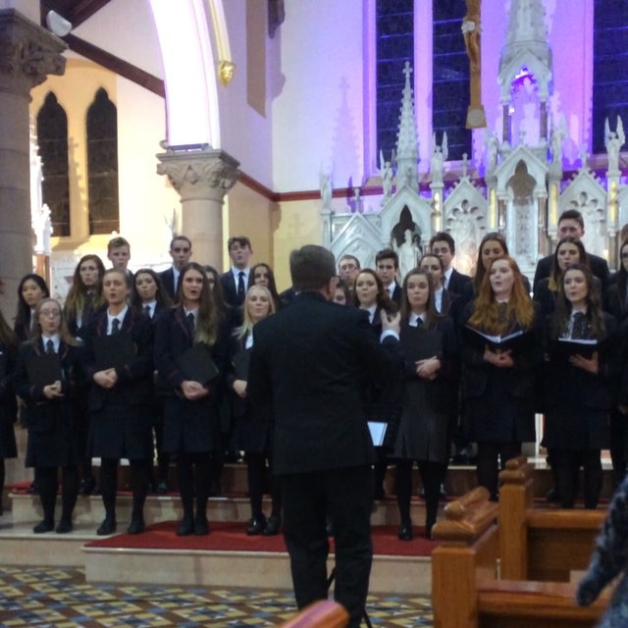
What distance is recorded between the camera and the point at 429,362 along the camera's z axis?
168 inches

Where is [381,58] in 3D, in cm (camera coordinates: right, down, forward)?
(98, -374, 1291)

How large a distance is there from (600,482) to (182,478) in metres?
2.12

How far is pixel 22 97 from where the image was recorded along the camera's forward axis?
6246 millimetres

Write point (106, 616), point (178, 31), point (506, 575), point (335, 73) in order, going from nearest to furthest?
1. point (506, 575)
2. point (106, 616)
3. point (178, 31)
4. point (335, 73)

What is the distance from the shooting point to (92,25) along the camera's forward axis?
1234 centimetres

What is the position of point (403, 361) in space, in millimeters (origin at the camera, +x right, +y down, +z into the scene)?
(436, 231, 4289)

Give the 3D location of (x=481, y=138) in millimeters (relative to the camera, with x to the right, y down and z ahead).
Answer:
(2312, -2420, 12195)

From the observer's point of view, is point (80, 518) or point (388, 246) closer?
point (80, 518)

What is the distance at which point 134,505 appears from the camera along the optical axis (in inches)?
188

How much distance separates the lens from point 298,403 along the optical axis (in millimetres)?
2898

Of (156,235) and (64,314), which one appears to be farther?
(156,235)

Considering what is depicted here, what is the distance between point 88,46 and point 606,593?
12.0 metres

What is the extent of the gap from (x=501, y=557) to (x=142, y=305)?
3061 mm

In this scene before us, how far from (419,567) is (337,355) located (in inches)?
66.2

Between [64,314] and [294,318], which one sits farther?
[64,314]

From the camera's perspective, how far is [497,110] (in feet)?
39.9

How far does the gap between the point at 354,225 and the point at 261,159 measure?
196 centimetres

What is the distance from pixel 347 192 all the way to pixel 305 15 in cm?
276

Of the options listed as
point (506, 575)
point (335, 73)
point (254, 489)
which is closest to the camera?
point (506, 575)

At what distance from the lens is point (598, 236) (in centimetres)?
1083

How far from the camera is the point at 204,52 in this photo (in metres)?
10.6

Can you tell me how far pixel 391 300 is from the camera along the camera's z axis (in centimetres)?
470
